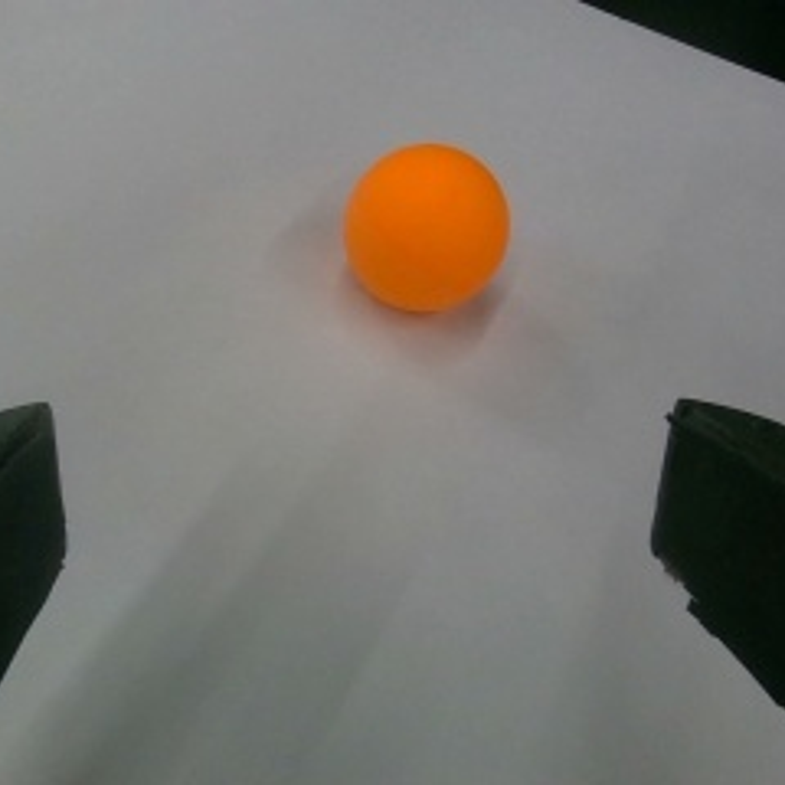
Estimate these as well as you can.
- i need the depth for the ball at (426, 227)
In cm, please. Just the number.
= 16
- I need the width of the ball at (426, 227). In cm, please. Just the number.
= 4
